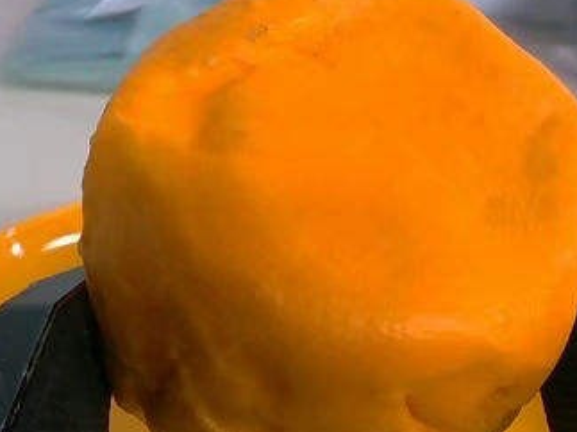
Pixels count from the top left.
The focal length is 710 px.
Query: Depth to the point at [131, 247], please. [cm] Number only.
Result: 7.3
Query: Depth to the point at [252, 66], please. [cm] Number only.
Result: 7.7
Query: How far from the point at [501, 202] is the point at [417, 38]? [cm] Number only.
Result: 2.4
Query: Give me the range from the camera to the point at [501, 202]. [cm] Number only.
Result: 7.4
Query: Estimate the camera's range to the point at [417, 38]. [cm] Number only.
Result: 8.5
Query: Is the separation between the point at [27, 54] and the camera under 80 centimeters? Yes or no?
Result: yes
